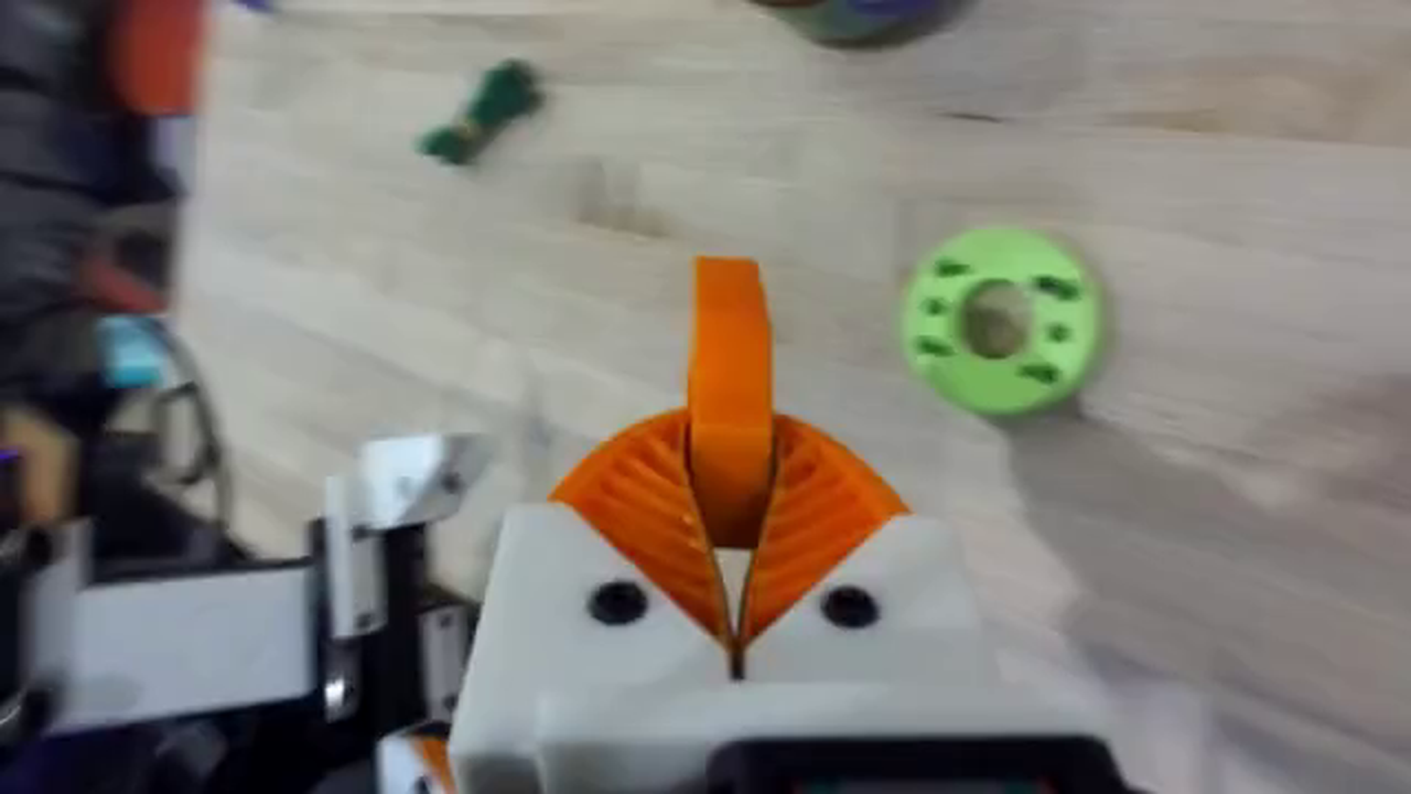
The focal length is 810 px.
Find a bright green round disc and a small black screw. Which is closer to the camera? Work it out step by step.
Bright green round disc: pixel (1010, 382), depth ≈ 37.1 cm
Small black screw: pixel (620, 596), depth ≈ 14.1 cm
Compare the depths: 14.1 < 37.1
Closer: small black screw
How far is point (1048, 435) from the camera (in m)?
0.381
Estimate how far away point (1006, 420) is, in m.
0.392
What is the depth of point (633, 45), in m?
0.521
